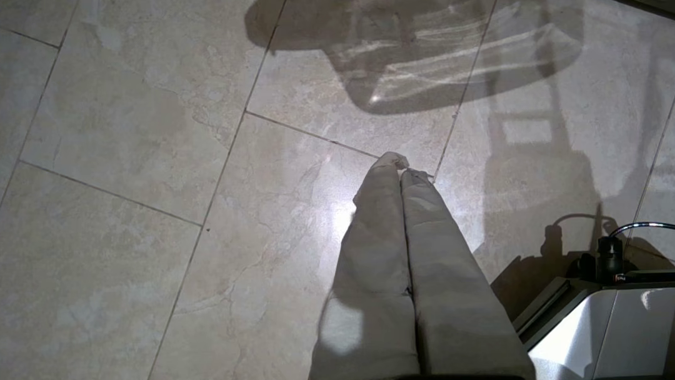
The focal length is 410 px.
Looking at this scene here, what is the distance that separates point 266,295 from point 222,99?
1.081 feet

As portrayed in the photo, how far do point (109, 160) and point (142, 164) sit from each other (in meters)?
0.056

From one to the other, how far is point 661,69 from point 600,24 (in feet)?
0.406

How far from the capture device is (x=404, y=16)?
673 millimetres

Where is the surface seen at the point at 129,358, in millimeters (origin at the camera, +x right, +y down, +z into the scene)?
(-337, 273, 667)

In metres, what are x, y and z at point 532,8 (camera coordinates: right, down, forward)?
(0.325, -0.303, 0.661)

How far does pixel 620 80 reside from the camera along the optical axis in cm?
64.5

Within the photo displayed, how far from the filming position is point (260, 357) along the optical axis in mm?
655

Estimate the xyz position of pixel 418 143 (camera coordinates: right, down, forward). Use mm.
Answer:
(132, -77, 660)

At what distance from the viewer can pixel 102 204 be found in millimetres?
684

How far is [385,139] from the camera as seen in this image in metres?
0.664

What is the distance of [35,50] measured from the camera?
70.4 cm

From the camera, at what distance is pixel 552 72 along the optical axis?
65.3 cm

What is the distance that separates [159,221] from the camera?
0.677 m

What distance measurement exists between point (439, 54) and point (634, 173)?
0.375 meters

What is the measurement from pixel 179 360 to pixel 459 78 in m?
0.649

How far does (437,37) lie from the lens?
66.8 cm

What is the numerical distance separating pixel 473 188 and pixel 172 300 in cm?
52.2
